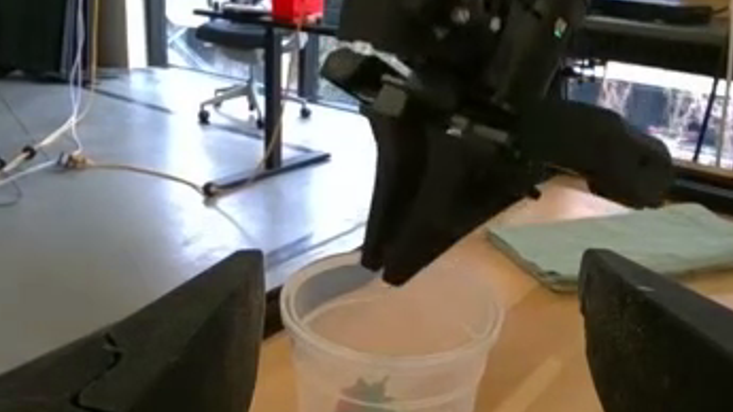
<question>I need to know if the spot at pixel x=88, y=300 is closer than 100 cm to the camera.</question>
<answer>No</answer>
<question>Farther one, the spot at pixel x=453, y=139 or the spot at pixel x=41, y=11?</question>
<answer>The spot at pixel x=41, y=11</answer>
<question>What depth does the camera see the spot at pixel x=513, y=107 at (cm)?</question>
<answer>30 cm</answer>
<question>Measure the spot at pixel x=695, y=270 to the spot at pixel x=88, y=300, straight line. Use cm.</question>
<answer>190 cm</answer>
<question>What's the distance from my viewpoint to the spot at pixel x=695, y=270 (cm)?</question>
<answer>58 cm</answer>
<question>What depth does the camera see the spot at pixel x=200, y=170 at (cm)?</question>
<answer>315 cm</answer>
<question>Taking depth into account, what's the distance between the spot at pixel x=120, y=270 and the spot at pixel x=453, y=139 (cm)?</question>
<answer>216 cm</answer>
